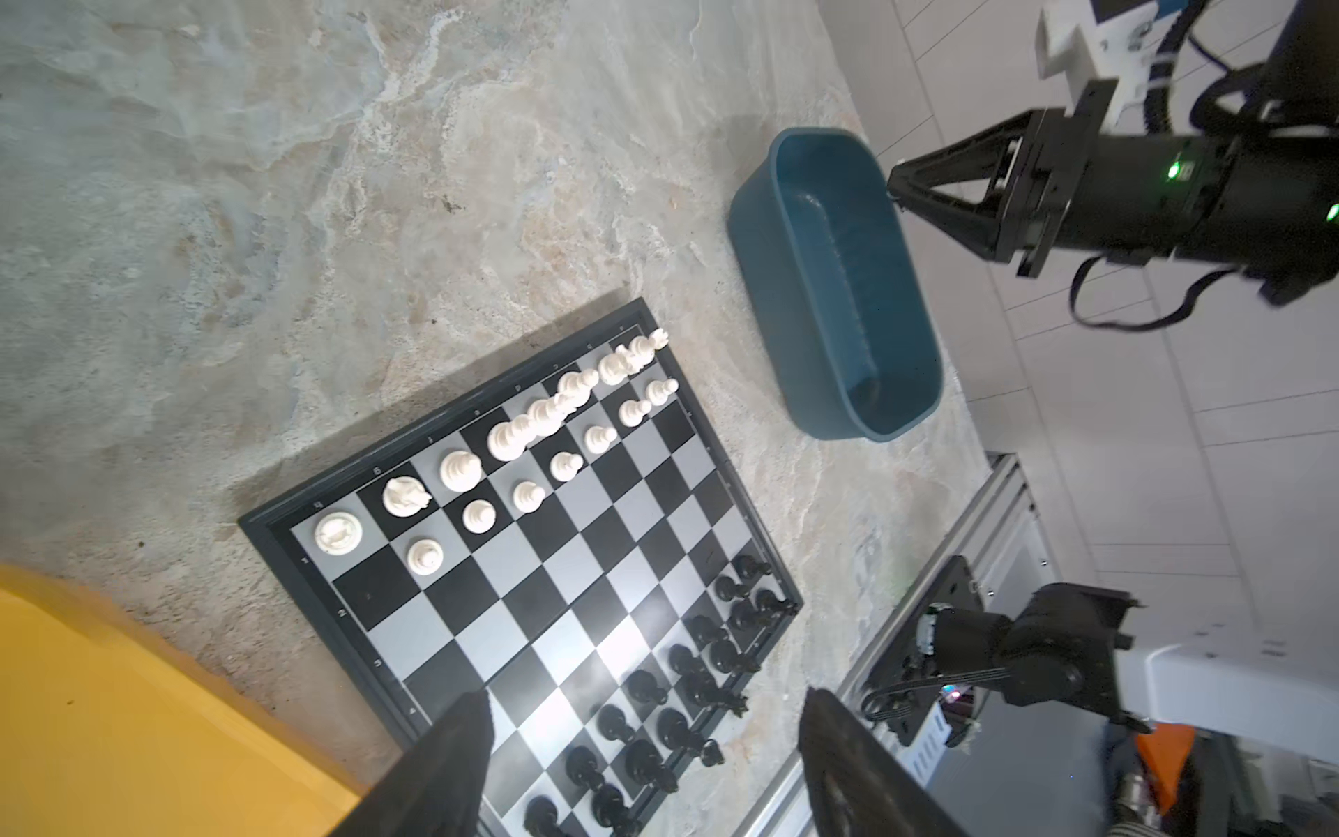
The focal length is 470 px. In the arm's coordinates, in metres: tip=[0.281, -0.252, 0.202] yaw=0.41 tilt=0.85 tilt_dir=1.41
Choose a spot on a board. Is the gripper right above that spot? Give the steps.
Board: pixel (560, 600)
Spot straight below the gripper: (461, 623)
Offset right in the picture ≈ 0.053 m
Offset up in the picture ≈ 0.009 m
Picture right, in the arm's axes = (cos(yaw), sin(yaw)) = (cos(0.41), sin(0.41)) = (0.917, 0.399)
Picture up, in the arm's axes = (-sin(yaw), cos(yaw)) = (-0.399, 0.917)
Move = offset right × picture right + offset up × picture up = 0.053 × (0.917, 0.399) + 0.009 × (-0.399, 0.917) = (0.045, 0.029) m
New position = tip + move = (0.281, -0.252) + (0.045, 0.029) = (0.326, -0.223) m
Distance to move = √(0.045² + 0.029²) = 0.054 m
Lined up (within 0.02 m)? 0.054 ≥ 0.02, so no
